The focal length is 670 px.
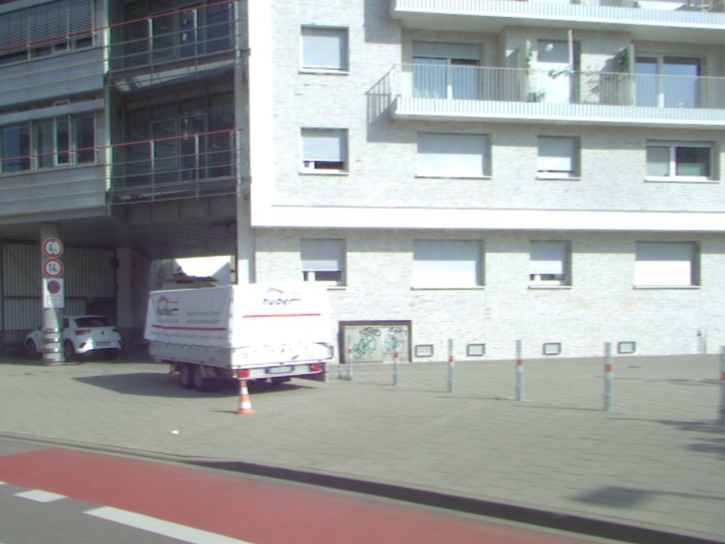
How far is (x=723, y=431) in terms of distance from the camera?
811cm

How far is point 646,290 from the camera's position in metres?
21.7

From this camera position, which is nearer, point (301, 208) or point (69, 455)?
point (69, 455)

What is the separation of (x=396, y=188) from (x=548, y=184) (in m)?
4.69

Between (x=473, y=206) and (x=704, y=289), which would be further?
(x=704, y=289)

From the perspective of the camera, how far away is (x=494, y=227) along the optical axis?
20216 mm

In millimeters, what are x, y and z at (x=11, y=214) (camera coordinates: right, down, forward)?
(-10969, -1735, 20329)

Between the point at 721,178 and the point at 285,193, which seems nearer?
the point at 285,193

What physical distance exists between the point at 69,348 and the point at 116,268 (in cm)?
635

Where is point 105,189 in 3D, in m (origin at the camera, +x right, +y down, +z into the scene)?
(-7.46, -2.30, 19.09)

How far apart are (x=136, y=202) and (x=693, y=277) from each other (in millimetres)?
17466

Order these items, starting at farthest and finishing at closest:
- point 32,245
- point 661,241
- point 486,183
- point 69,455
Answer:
point 32,245 → point 661,241 → point 486,183 → point 69,455

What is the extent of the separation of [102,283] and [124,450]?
20447 millimetres

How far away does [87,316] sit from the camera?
21852mm

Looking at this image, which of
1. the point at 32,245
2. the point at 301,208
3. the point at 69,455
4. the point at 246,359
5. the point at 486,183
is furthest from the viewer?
the point at 32,245

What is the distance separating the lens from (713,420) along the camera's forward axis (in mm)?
8978

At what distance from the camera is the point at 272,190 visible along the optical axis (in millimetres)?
18905

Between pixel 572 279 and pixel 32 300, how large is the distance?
19.4 meters

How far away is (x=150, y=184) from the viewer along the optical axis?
829 inches

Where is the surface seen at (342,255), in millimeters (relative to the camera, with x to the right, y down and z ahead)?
(-641, -438, 19940)

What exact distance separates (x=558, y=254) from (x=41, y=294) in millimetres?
18829

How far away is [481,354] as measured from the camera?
20486 mm

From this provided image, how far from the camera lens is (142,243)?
26.3 meters
